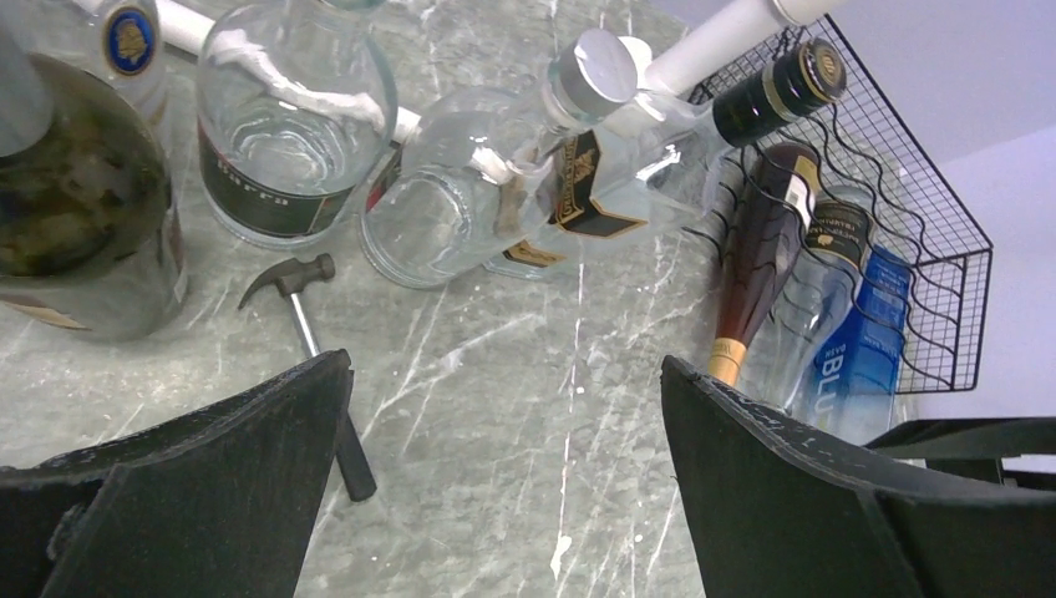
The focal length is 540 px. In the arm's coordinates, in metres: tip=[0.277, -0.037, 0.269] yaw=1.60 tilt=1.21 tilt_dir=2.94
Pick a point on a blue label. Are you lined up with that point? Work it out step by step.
Blue label: pixel (130, 42)
Where the gripper would land if it went straight down: (323, 410)
Offset right in the image ≈ -0.118 m
Offset up in the image ≈ 0.138 m
Image right, in the arm's axes = (cos(yaw), sin(yaw)) = (cos(1.60), sin(1.60)) = (-0.029, 1.000)
Image up, in the arm's axes = (-sin(yaw), cos(yaw)) = (-1.000, -0.029)
Move = offset right × image right + offset up × image up = -0.118 × (-0.029, 1.000) + 0.138 × (-1.000, -0.029) = (-0.135, -0.122) m
New position = tip + move = (0.277, -0.037) + (-0.135, -0.122) = (0.142, -0.159) m
Length of the move = √((-0.135)² + (-0.122)²) = 0.182 m
Lined up (within 0.02 m)? 0.182 ≥ 0.02, so no
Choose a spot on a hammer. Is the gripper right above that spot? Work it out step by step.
Hammer: pixel (295, 273)
Where the gripper would land if it went straight down: (323, 410)
Offset right in the image ≈ -0.030 m
Offset up in the image ≈ 0.088 m
Image right, in the arm's axes = (cos(yaw), sin(yaw)) = (cos(1.60), sin(1.60)) = (-0.029, 1.000)
Image up, in the arm's axes = (-sin(yaw), cos(yaw)) = (-1.000, -0.029)
Move = offset right × image right + offset up × image up = -0.030 × (-0.029, 1.000) + 0.088 × (-1.000, -0.029) = (-0.087, -0.033) m
New position = tip + move = (0.277, -0.037) + (-0.087, -0.033) = (0.190, -0.070) m
Length of the move = √((-0.087)² + (-0.033)²) = 0.093 m
Lined up (within 0.02 m)? 0.093 ≥ 0.02, so no
